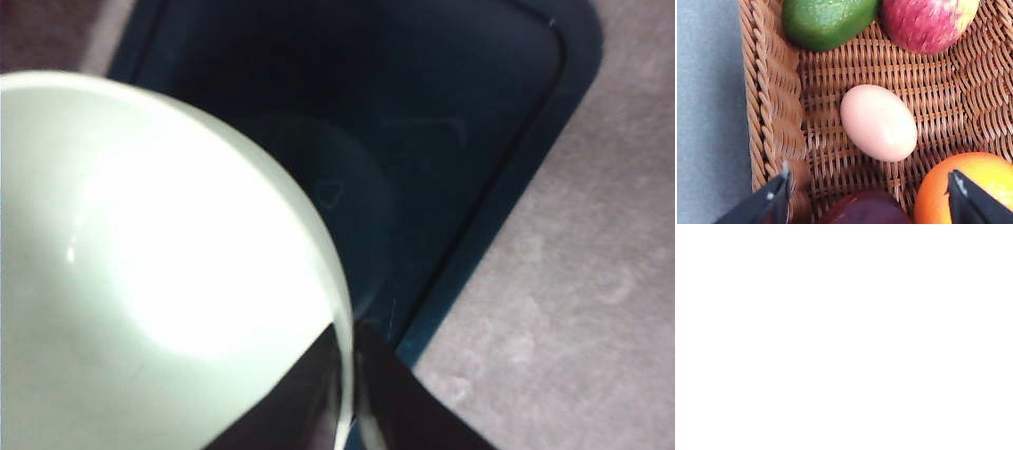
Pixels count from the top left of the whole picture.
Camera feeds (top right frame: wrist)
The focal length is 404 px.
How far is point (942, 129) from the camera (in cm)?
31.5
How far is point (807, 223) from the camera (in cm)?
25.8
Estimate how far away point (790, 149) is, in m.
0.256
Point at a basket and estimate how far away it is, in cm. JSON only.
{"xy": [769, 78], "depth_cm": 25.0}
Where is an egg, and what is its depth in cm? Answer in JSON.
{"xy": [879, 123], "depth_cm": 26.3}
